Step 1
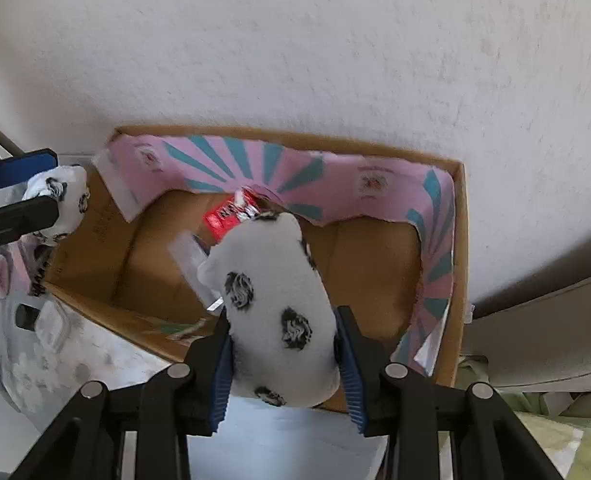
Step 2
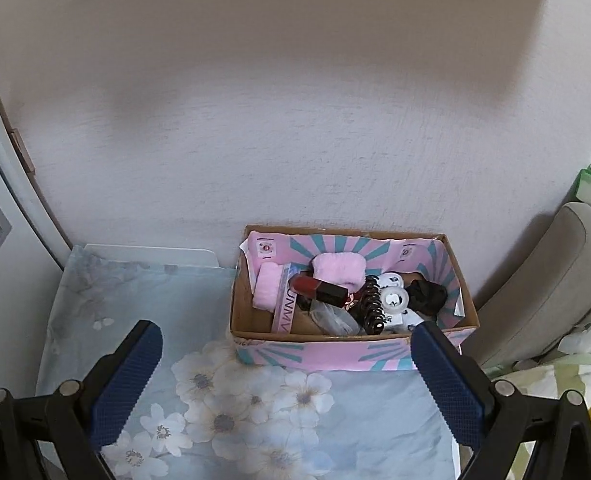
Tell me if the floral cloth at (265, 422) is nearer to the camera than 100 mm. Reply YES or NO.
NO

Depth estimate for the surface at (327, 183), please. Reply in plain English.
It's 386 mm away.

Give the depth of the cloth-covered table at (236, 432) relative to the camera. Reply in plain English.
It's roughly 320 mm from the lens.

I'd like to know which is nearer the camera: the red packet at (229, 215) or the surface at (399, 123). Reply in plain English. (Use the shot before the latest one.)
The surface at (399, 123) is in front.

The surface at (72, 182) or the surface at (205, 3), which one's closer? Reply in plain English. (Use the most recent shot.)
the surface at (205, 3)

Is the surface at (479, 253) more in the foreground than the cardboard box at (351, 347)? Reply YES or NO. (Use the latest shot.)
NO

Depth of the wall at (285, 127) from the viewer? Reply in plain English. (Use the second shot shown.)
327 mm or so.

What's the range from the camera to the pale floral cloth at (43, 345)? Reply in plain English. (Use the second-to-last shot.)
About 264 mm.

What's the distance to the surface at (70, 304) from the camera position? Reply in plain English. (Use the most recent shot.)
Estimated at 387 mm.

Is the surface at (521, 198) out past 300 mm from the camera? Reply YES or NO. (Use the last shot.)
YES

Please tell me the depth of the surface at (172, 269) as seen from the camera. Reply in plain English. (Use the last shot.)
482 mm.

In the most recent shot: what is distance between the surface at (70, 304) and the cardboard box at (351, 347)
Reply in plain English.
Roughly 451 mm.

